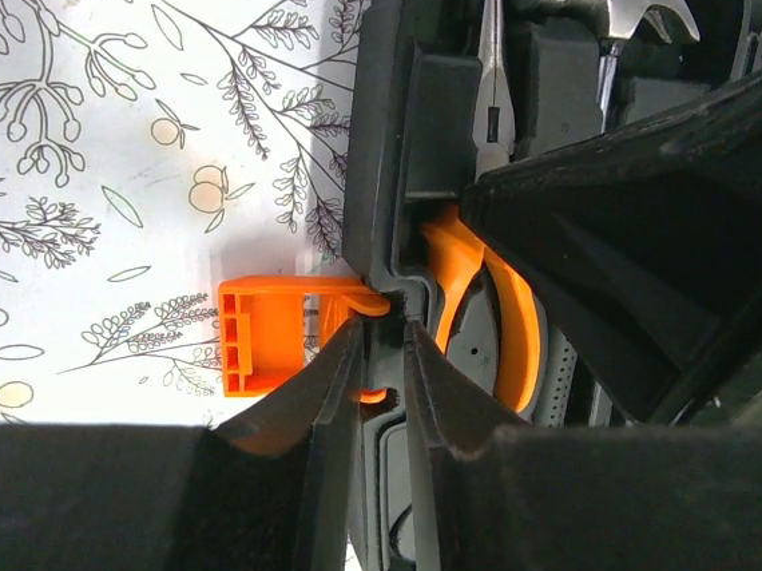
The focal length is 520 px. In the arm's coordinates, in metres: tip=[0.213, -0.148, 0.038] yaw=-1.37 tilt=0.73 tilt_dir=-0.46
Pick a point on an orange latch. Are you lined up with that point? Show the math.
Orange latch: at (264, 336)
Spot straight below the gripper: (380, 330)
Gap right in the picture: about -0.027 m
Gap up in the picture: about -0.007 m
Picture right, in the arm's axes = (cos(yaw), sin(yaw)) = (cos(-1.37), sin(-1.37)) = (0.199, -0.980)
Picture up, in the arm's axes = (-sin(yaw), cos(yaw)) = (0.980, 0.199)
Move = gap right * picture right + gap up * picture up = -0.027 * (0.199, -0.980) + (-0.007) * (0.980, 0.199) = (-0.012, 0.025) m
Target = tip + move = (0.213, -0.148) + (-0.012, 0.025) = (0.201, -0.123) m
Length of the move = sqrt((-0.012)^2 + 0.025^2) = 0.028 m
Lined up (within 0.02 m)? 0.028 >= 0.02, so no
